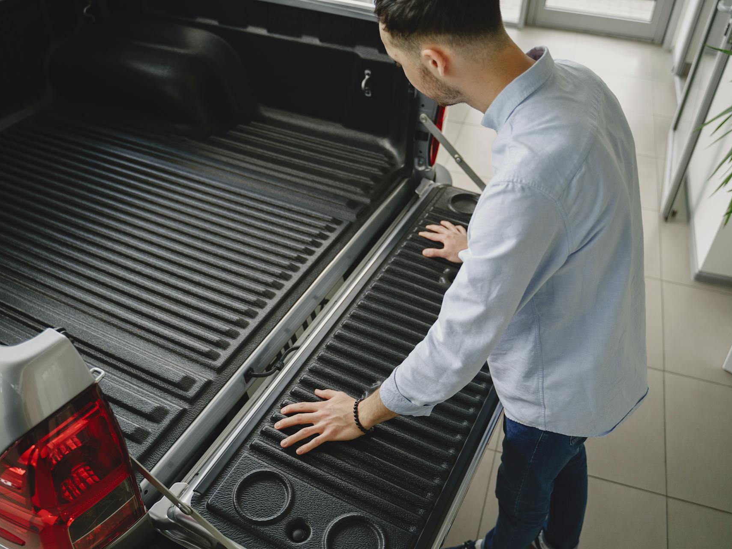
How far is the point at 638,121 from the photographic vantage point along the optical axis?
421cm

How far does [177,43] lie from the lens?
2.38 metres

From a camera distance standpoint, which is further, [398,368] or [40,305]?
[40,305]

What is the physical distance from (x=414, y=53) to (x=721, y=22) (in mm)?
2809

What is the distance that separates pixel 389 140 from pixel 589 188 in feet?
4.60

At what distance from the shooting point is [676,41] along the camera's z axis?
5.05 m

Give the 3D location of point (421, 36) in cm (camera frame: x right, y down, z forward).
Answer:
(9, -39, 104)

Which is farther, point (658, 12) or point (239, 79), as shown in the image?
point (658, 12)

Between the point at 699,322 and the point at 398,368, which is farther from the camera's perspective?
the point at 699,322

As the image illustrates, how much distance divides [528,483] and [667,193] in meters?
2.43

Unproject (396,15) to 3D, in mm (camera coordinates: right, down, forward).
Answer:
(49, -424, 1043)

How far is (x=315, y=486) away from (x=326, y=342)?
0.43 m

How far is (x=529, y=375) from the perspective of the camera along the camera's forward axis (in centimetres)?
121

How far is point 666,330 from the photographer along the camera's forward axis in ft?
8.86

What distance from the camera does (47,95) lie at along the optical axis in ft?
8.54

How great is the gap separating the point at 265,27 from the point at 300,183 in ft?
1.90

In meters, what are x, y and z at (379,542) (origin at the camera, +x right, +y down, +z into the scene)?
(0.03, 0.54, 1.28)

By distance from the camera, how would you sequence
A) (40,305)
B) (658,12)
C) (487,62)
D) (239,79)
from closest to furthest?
1. (487,62)
2. (40,305)
3. (239,79)
4. (658,12)

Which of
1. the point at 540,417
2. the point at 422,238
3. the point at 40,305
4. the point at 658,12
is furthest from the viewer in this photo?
the point at 658,12

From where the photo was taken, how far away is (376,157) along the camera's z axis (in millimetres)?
2290

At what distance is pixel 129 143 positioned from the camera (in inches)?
94.4

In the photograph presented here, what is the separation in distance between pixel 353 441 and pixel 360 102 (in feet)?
4.19

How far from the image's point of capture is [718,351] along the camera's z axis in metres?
2.60
